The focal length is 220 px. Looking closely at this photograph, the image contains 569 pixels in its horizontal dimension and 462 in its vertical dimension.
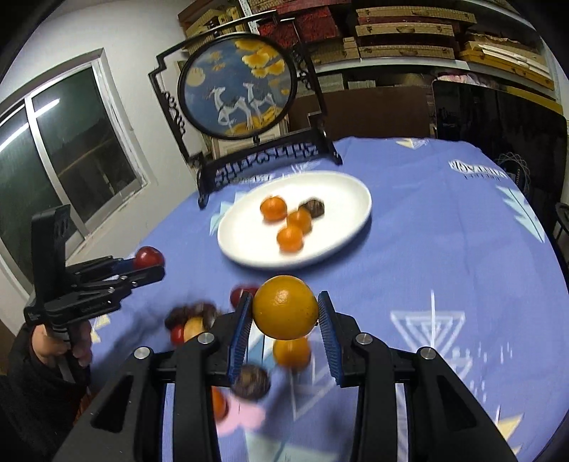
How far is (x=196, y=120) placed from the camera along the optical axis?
0.478 meters

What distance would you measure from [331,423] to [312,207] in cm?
29.8

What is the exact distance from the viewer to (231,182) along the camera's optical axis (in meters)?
0.602

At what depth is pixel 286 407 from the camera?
0.160m

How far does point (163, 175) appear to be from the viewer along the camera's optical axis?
128.1cm

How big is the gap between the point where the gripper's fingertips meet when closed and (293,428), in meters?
0.129

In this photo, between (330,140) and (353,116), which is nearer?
(330,140)

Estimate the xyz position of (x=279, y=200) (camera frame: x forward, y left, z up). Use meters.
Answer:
(0.365, 0.012, 0.070)

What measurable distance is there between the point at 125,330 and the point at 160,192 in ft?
4.148

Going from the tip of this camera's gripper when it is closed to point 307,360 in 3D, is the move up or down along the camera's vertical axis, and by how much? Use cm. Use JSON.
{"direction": "down", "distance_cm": 7.3}

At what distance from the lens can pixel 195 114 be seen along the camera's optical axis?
46.7cm

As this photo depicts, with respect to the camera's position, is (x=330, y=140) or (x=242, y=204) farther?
(x=330, y=140)

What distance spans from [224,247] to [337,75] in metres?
1.197

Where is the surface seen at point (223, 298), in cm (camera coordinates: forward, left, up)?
(28.9, 8.6, -7.8)

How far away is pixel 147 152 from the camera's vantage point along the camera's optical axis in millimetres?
1143

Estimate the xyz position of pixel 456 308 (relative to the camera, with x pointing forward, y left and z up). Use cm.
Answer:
(17.6, -18.3, -7.1)

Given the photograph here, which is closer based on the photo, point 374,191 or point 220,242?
point 220,242

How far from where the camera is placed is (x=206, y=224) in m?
0.472

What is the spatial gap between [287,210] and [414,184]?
25.3 centimetres

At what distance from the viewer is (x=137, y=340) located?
257 millimetres

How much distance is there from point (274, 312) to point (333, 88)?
4.303 ft

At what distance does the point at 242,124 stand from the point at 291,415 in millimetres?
594

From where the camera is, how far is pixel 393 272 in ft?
0.797

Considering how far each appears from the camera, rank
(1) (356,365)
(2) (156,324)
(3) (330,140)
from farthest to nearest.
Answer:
1. (3) (330,140)
2. (2) (156,324)
3. (1) (356,365)

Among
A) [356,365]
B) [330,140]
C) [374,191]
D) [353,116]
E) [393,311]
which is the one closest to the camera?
[356,365]

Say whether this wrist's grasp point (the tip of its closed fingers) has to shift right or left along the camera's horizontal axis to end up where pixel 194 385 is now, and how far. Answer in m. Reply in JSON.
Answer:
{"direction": "left", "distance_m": 0.028}

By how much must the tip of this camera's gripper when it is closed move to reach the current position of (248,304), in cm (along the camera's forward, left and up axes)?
(-1.9, 2.1, 0.4)
